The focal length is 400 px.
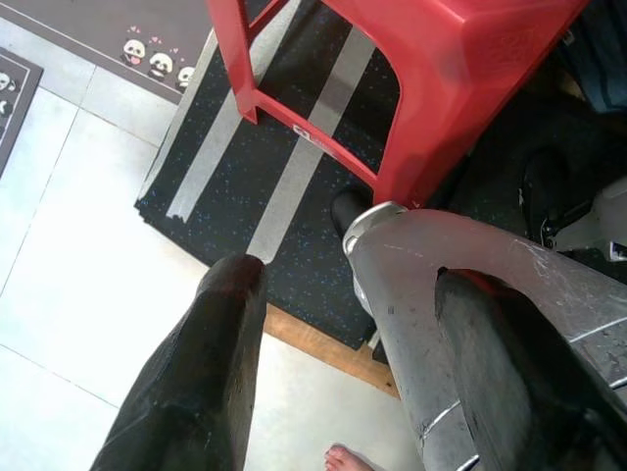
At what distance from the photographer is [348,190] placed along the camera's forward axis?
63.6 cm

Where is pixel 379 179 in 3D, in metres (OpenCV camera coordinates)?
(0.079, -0.070, 0.505)

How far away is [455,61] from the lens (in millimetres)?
238

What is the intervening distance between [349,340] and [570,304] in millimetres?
612

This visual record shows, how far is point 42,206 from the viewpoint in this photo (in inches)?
31.46

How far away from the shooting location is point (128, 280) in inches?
31.05

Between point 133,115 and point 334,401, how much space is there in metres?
0.69

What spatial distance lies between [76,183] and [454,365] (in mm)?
874

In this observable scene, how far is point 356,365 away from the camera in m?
0.71

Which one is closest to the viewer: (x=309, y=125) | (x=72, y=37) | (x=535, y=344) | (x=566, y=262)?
(x=535, y=344)

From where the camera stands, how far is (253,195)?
66.6 centimetres

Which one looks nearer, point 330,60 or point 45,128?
point 330,60

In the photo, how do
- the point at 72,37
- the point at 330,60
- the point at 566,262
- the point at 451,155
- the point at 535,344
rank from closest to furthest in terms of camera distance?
1. the point at 535,344
2. the point at 566,262
3. the point at 451,155
4. the point at 330,60
5. the point at 72,37

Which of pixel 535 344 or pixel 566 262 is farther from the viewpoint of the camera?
pixel 566 262

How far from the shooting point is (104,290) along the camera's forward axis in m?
0.80

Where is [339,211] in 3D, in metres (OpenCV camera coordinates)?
(0.034, -0.036, 0.616)

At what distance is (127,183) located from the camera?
0.79m

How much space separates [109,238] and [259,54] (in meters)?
0.46

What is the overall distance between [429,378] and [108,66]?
0.88m

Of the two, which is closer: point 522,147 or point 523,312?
point 523,312

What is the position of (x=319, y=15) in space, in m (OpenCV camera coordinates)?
(0.005, -0.350, 0.635)

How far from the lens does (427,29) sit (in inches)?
9.09

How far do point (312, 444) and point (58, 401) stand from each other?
0.54 m
